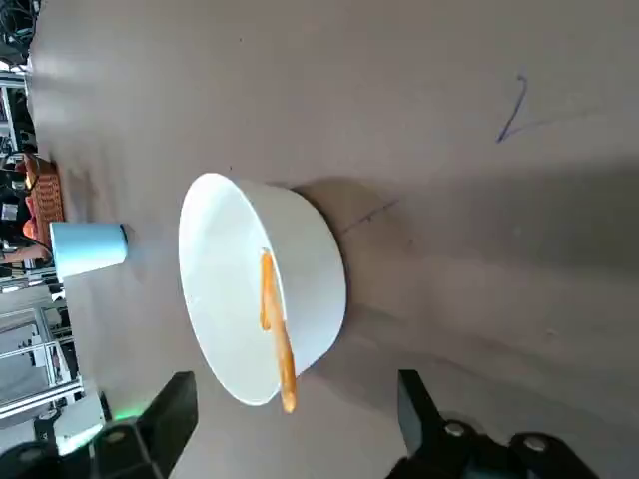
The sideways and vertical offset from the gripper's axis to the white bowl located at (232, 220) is 4 centimeters left and 6 centimeters up.
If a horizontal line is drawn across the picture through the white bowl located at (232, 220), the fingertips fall below it.
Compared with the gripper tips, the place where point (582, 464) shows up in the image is lower.
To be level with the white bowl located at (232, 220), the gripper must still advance 8 centimeters.
